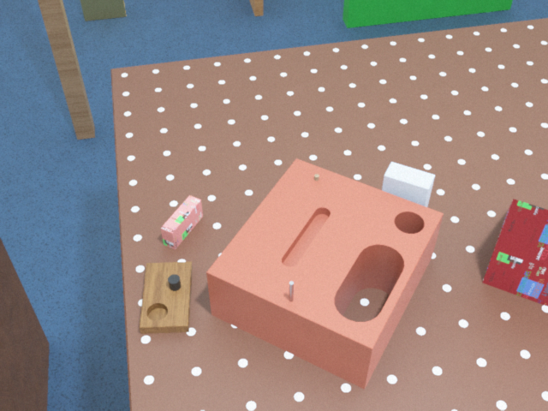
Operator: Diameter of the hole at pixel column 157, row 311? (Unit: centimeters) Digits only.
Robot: 2.3
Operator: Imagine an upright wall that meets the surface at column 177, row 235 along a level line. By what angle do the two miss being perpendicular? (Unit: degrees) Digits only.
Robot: 90
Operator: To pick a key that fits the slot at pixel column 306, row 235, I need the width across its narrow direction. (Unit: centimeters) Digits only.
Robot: 1.8
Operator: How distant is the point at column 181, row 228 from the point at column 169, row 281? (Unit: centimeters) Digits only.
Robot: 8.2
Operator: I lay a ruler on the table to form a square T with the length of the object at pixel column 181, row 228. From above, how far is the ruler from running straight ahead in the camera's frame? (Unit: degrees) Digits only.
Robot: 61
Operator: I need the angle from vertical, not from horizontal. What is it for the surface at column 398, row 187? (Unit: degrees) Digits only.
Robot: 0
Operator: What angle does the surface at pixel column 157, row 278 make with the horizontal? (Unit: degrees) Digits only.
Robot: 0
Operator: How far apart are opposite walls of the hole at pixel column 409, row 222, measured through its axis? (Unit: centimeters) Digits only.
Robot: 3.3
